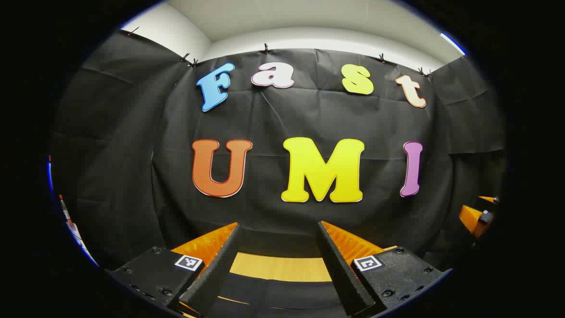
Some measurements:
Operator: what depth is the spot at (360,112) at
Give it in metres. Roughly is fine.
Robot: 0.65 m.
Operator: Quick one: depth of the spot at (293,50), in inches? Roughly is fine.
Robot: 29 in.
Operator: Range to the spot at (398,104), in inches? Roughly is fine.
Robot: 25 in.
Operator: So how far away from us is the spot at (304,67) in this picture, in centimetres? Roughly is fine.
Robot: 71 cm.
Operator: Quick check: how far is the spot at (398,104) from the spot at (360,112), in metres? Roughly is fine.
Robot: 0.30 m.
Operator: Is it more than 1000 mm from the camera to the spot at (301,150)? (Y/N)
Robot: N.
